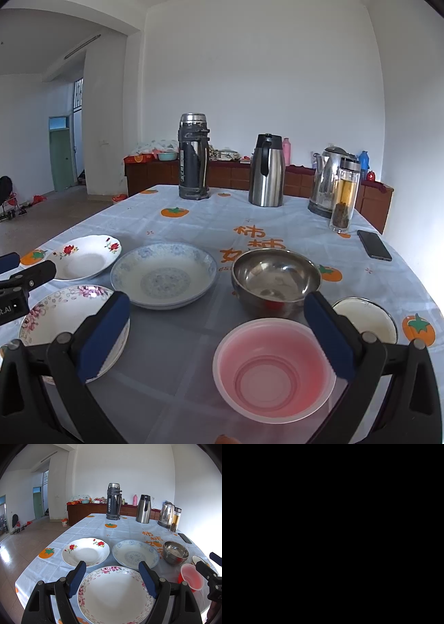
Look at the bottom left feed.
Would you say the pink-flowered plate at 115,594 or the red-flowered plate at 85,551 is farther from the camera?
The red-flowered plate.
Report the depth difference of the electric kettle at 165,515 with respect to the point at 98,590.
0.470 m.
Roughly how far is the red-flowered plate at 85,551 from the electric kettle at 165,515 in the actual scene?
0.736 m.
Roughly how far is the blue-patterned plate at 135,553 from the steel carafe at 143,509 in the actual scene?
0.489 m.
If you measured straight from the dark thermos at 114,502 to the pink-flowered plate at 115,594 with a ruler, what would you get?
0.659 m.
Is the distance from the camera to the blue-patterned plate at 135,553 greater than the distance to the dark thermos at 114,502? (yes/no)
No.
